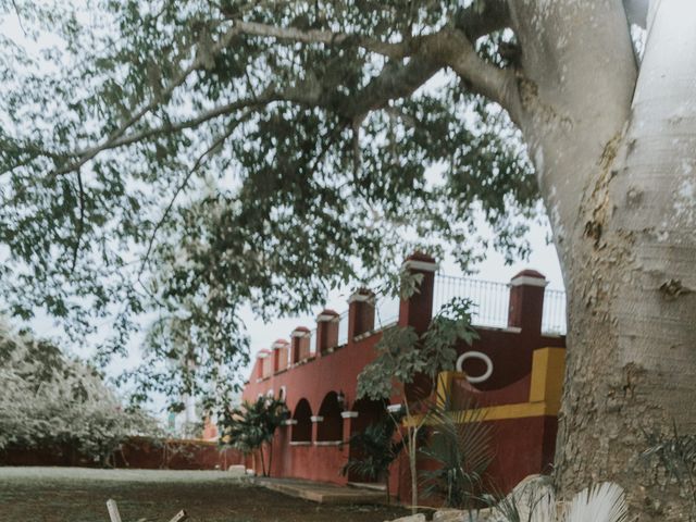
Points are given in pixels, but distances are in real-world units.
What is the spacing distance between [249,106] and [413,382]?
15.1ft

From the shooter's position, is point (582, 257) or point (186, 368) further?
point (186, 368)

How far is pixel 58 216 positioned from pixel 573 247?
6.03 m

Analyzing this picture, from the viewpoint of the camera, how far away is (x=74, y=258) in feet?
28.4

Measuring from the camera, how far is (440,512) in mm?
5281

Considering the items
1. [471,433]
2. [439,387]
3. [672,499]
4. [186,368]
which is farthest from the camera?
[186,368]

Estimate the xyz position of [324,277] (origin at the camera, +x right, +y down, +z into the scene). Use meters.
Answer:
(-0.29, 0.21, 9.71)

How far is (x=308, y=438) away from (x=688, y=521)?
51.2 ft

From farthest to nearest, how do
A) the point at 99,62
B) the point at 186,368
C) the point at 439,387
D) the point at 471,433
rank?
the point at 186,368 → the point at 439,387 → the point at 99,62 → the point at 471,433

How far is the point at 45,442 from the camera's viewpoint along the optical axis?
74.6ft

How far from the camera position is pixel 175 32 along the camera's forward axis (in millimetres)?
7820

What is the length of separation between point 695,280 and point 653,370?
0.52m

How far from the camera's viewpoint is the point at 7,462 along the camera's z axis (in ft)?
74.0

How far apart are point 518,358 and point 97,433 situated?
15.5m

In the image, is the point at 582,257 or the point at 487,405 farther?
the point at 487,405

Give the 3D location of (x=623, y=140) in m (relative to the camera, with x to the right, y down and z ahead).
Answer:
(1.61, -0.70, 4.52)

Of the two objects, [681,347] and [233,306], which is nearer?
[681,347]

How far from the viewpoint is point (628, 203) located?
4.30m

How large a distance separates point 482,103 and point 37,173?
17.7 ft

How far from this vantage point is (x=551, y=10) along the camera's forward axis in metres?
5.11

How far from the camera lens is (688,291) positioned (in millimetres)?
4027

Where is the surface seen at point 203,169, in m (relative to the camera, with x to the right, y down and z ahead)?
(-1.82, -1.16, 9.79)

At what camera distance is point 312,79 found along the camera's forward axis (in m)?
7.58
